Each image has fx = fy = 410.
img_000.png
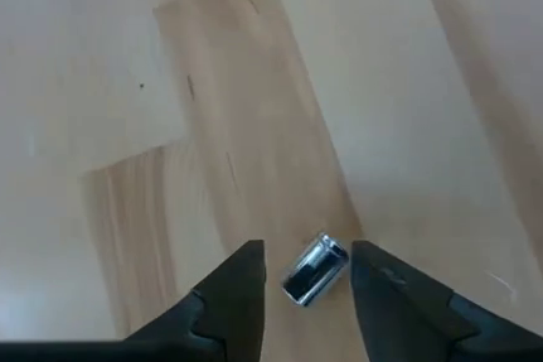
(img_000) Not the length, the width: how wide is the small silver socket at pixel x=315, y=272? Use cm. 1.2
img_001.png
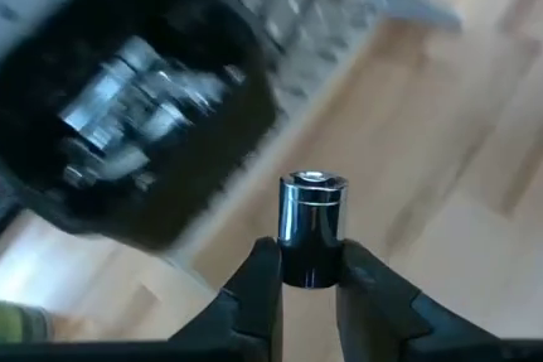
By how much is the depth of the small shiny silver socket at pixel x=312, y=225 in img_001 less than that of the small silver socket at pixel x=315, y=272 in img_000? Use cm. 2.6
